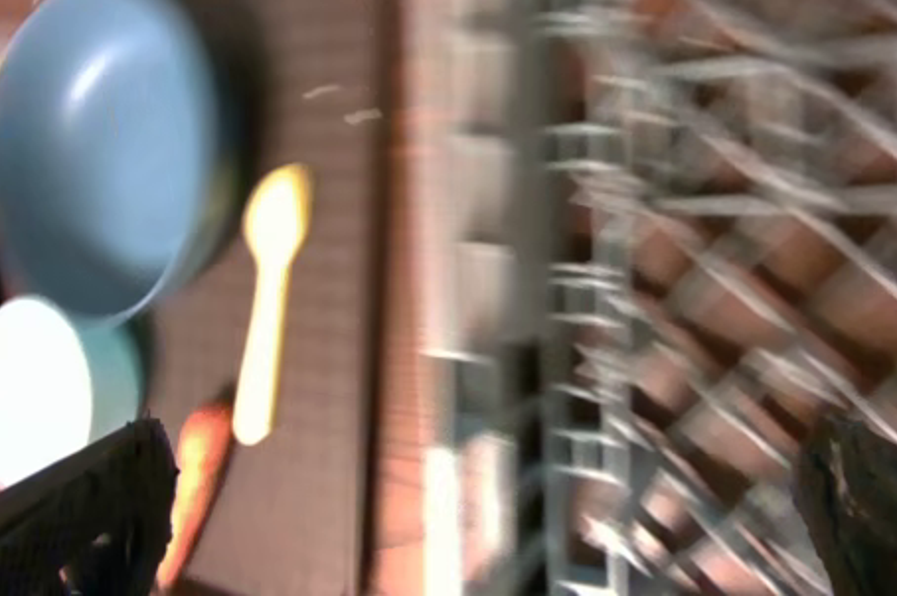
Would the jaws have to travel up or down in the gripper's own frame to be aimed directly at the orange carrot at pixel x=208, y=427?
down

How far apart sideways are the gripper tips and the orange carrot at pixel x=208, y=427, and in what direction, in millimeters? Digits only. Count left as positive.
153

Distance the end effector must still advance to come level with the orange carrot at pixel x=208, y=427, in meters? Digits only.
0.213

